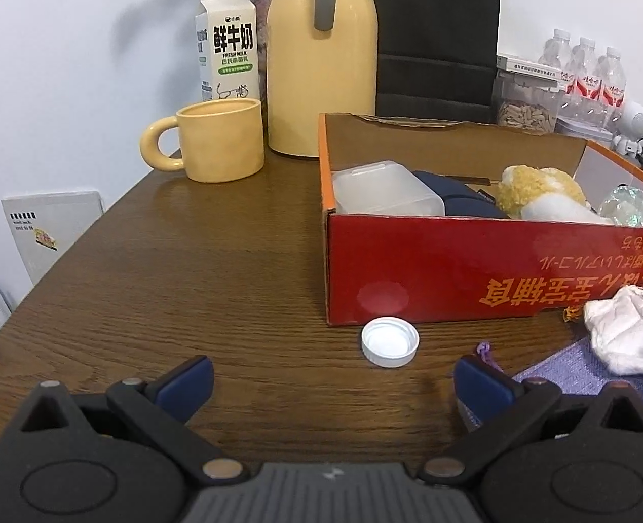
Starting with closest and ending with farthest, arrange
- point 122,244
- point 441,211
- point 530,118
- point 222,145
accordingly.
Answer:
point 441,211, point 122,244, point 222,145, point 530,118

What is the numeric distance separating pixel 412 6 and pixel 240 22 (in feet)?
0.818

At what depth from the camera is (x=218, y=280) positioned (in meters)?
0.251

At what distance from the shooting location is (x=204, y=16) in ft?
1.393

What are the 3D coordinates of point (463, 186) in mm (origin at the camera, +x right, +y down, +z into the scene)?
(114, -61, 286)

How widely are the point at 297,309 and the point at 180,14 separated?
2.132 ft

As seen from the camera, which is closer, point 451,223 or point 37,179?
point 451,223

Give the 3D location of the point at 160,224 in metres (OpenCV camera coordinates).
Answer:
(-0.144, -0.033, 0.317)

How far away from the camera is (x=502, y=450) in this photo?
0.204 feet

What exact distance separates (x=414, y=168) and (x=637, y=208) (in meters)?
0.232

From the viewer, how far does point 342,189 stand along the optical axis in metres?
0.268

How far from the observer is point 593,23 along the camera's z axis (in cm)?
47.8

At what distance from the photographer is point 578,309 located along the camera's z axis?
0.669 feet

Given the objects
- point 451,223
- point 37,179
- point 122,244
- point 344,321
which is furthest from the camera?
point 37,179

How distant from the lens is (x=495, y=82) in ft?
1.645

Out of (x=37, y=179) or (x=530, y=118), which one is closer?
(x=530, y=118)

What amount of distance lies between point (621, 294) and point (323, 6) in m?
0.373

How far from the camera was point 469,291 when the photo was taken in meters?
0.195

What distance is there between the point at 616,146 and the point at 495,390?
0.777m

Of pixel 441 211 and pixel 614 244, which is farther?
pixel 441 211

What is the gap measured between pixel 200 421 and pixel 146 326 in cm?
8.1

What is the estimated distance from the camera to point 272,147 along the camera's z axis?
46.8cm

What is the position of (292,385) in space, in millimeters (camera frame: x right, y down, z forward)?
(-14, 61, 179)
